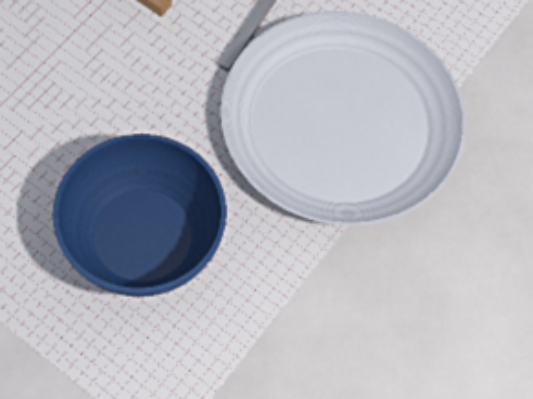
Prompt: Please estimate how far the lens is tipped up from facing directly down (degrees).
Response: 25°

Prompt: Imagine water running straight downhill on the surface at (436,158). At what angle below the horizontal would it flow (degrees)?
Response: 32°

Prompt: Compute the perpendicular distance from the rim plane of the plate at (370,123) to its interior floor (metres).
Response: 0.015 m

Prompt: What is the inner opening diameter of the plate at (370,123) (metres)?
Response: 0.170 m

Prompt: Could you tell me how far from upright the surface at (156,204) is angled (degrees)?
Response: 89°

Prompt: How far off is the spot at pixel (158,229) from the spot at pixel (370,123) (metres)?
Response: 0.175 m

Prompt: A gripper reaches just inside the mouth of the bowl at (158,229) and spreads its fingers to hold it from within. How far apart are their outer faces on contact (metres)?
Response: 0.106 m

